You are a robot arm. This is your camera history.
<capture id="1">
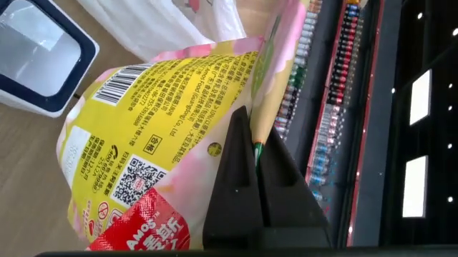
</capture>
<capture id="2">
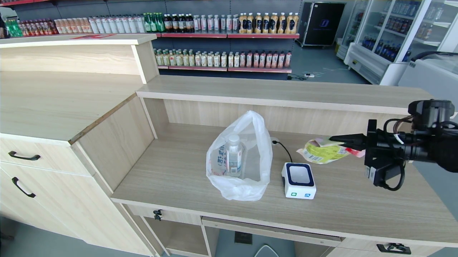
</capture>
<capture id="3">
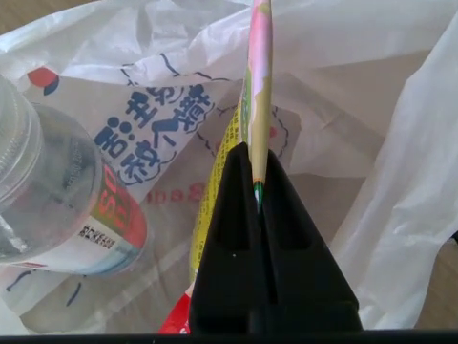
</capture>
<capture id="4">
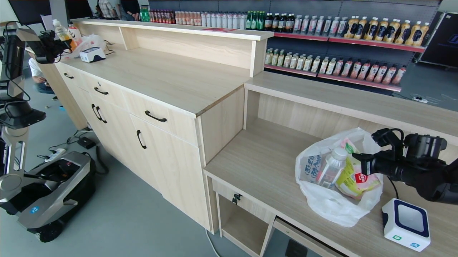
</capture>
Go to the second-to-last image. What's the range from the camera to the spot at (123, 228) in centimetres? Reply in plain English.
The estimated depth of the spot at (123, 228) from the camera is 16.3 cm.
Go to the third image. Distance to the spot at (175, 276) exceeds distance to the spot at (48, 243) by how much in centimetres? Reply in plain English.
From the viewpoint, the spot at (175, 276) is farther than the spot at (48, 243) by approximately 13.3 cm.
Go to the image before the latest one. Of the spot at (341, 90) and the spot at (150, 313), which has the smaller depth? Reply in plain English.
Between the spot at (341, 90) and the spot at (150, 313), the one more in the foreground is the spot at (150, 313).
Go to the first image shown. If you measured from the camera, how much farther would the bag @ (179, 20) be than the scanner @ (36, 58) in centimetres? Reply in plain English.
From the viewpoint, the bag @ (179, 20) is farther than the scanner @ (36, 58) by approximately 8.0 cm.
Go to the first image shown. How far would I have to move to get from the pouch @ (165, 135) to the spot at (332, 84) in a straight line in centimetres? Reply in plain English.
As the crow flies, the pouch @ (165, 135) to the spot at (332, 84) is 201.7 cm.
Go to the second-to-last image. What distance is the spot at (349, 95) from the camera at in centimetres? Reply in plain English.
The camera is separated from the spot at (349, 95) by 27.7 cm.
